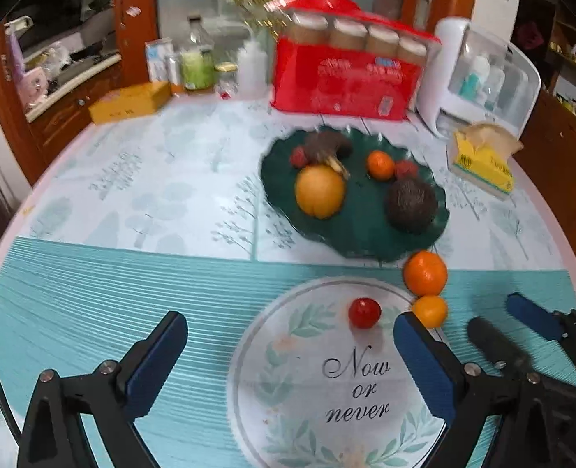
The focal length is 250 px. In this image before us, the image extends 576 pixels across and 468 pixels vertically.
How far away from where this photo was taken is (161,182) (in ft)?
0.989

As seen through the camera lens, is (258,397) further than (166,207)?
No

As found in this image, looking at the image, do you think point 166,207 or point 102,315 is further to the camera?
point 166,207

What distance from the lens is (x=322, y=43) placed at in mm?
323

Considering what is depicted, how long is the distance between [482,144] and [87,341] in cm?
60.5

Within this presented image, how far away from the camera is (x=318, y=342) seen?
193 millimetres

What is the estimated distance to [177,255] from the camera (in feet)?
0.770

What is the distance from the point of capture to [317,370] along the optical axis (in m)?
0.178

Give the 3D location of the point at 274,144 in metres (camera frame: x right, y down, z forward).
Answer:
(-0.017, -0.119, 0.320)

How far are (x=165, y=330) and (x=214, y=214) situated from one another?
0.646ft

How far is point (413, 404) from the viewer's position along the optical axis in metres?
0.158

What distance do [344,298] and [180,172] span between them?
0.858 feet

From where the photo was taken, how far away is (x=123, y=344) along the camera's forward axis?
0.173 m

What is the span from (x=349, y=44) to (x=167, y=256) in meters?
0.413

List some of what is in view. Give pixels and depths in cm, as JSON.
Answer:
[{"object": "desk", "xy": [124, 195], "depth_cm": 28.4}]

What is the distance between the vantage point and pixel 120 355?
6.51 inches

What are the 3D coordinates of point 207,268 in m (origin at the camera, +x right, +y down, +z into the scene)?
(-0.076, 0.032, 0.229)

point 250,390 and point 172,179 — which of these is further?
point 172,179
